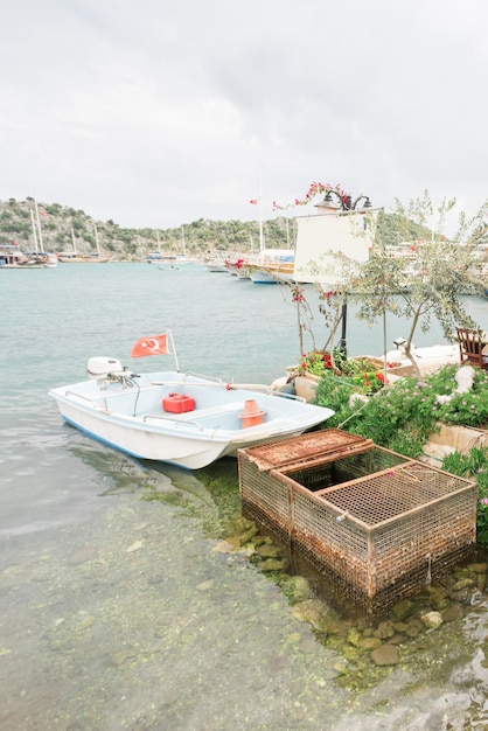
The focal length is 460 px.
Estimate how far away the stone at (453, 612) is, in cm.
423.4
